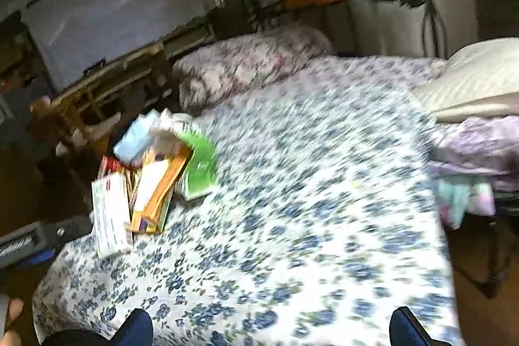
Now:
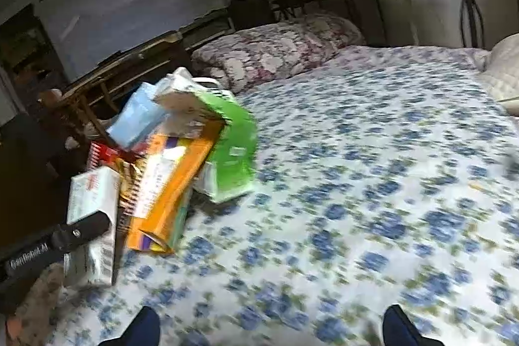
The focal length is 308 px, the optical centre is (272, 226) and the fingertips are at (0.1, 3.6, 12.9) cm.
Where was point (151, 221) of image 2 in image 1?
[148, 210]
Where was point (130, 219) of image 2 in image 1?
[132, 210]
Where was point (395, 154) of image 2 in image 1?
[308, 164]
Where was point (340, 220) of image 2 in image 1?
[263, 207]
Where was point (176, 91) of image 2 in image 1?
[162, 130]
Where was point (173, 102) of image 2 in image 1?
[160, 133]
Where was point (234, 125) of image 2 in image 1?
[200, 148]
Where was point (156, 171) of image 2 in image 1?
[149, 178]
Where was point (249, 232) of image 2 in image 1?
[209, 217]
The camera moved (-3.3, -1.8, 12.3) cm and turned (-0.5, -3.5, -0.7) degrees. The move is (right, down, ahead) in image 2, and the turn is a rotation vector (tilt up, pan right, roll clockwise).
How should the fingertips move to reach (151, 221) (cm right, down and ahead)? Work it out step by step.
In image 1: (148, 210)
Lens distortion: too large to triangulate
Depth by eye ≈ 19.5 cm
Right of the camera ≈ -8.1 cm
Down from the camera ≈ -0.4 cm
From the fingertips = (right, down, depth) − fingertips = (-8.1, -0.4, 19.5) − (0.1, 3.6, 12.9) = (-8.2, -4.0, 6.6) cm
Between the fingers? no
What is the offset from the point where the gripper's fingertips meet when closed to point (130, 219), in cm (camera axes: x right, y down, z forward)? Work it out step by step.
In image 1: (132, 210)
Lens distortion: too large to triangulate
Depth by eye ≈ 24.8 cm
Right of the camera ≈ -12.3 cm
Down from the camera ≈ -0.7 cm
From the fingertips = (right, down, depth) − fingertips = (-12.3, -0.7, 24.8) − (0.1, 3.6, 12.9) = (-12.4, -4.3, 11.9) cm
Between the fingers? no
